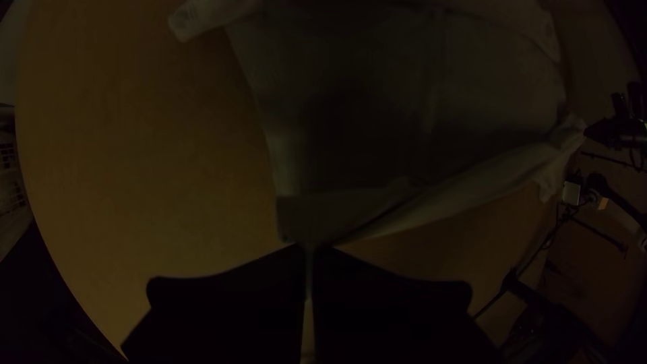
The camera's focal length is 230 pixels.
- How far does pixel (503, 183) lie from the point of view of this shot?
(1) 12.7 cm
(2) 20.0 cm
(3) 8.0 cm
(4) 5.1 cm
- 2
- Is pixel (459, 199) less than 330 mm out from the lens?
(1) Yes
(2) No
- 1
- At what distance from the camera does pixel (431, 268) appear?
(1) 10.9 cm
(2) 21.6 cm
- 2
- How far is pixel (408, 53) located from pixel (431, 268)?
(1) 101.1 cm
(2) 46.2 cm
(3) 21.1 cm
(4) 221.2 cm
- 3
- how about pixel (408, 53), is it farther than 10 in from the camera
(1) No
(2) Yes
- 1
